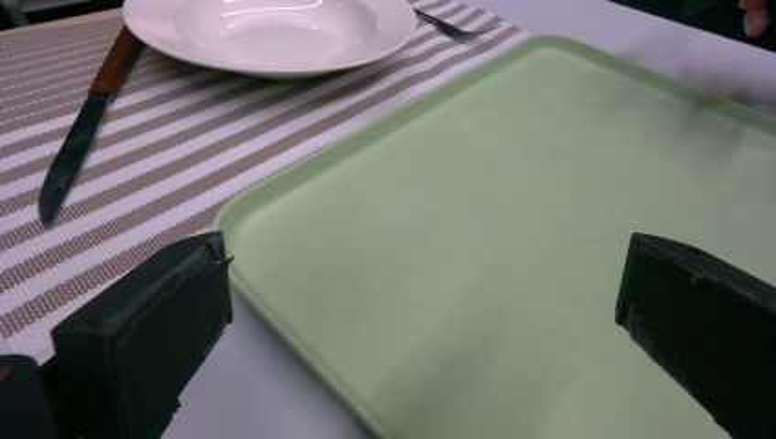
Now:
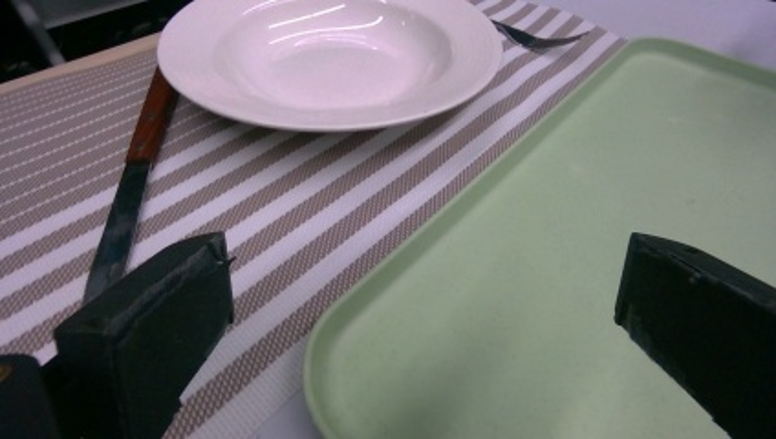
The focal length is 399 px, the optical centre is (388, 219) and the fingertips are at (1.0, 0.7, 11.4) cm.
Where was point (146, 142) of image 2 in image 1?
[107, 80]
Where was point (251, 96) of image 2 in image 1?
[202, 48]
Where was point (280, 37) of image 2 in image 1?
[234, 11]
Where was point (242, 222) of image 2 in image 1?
[184, 143]
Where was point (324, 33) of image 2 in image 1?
[273, 12]
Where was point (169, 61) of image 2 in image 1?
[132, 8]
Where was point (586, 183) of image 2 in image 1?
[472, 134]
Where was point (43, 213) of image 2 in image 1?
[12, 126]
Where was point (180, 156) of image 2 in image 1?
[137, 95]
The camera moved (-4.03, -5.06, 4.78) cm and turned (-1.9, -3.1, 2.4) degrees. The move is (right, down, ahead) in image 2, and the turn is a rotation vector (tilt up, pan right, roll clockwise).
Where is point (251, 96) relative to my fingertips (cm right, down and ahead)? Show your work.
In image 1: (202, 48)
Lens distortion: small
Without the rotation = (202, 48) rotated by (1.9, 3.1, -2.4) degrees = (218, 44)
Shift in y = 44 - 96 = -52 px
Pixels from centre = 44 - 219 = -175 px
Depth = (focal length · move down - pixels from centre · move ahead) / shift = (399 · (-5.06) - (-175) · 4.78) / (-52) = (-2018.94 - (-836.5)) / (-52) = -1182.44 / (-52) = 22.7 cm
Right of the camera = (x - centre x) · depth / focal length = (251 - 388) · 22.7 / 399 = -7.8 cm
Down from the camera = (y - centre y) · depth / focal length = (96 - 219) · 22.7 / 399 = -7.0 cm
From the fingertips = (right, down, depth) - fingertips = (-7.8, -7.0, 22.7) - (1.0, 0.7, 11.4) = (-8.8, -7.7, 11.3) cm
Between the fingers? no
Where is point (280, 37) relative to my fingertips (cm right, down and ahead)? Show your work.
In image 1: (234, 11)
Lens distortion: small
Without the rotation = (234, 11) rotated by (1.9, 3.1, -2.4) degrees = (247, 4)
Shift in x = 247 - 280 = -33 px
Pixels from centre = 247 - 388 = -141 px
Depth = (focal length · move right - pixels from centre · move ahead) / shift = (399 · (-4.03) - (-141) · 4.78) / (-33) = (-1607.97 - (-673.98)) / (-33) = -933.99 / (-33) = 28.3 cm
Right of the camera = (x - centre x) · depth / focal length = (280 - 388) · 28.3 / 399 = -7.7 cm
Down from the camera = (y - centre y) · depth / focal length = (37 - 219) · 28.3 / 399 = -12.9 cm
From the fingertips = (right, down, depth) - fingertips = (-7.7, -12.9, 28.3) - (1.0, 0.7, 11.4) = (-8.7, -13.6, 16.9) cm
Between the fingers? no
